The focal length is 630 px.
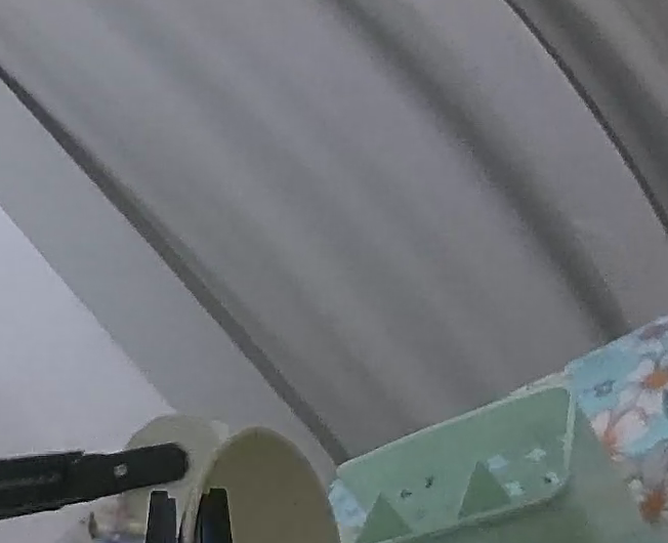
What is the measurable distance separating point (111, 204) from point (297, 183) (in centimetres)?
55.9

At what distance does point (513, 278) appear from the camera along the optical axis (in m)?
1.258

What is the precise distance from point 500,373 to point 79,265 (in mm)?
1015

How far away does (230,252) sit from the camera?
151.5 centimetres

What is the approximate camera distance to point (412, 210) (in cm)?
129.0

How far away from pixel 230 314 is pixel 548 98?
994 mm

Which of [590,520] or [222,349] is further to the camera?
[222,349]

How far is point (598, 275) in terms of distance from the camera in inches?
45.12

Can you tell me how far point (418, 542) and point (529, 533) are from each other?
38 millimetres

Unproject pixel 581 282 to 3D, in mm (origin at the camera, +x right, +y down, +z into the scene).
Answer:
(502, 8, 1206)

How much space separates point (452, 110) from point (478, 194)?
0.170 metres

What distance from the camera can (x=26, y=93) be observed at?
4.991 feet

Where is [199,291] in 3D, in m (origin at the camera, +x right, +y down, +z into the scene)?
(-0.356, 0.051, 1.647)

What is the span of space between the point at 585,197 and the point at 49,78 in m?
1.283

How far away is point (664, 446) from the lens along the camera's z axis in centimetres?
28.7

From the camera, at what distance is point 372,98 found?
47.83 inches

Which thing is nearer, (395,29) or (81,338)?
(395,29)

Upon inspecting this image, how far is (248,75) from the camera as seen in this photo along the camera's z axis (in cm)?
127.6

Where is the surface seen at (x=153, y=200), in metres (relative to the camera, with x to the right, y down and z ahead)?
(-0.446, -0.185, 1.533)

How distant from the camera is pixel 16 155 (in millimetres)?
1468

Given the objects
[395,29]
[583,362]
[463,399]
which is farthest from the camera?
[463,399]

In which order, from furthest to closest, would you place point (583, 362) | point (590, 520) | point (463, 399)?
1. point (463, 399)
2. point (583, 362)
3. point (590, 520)

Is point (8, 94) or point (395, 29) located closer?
point (395, 29)
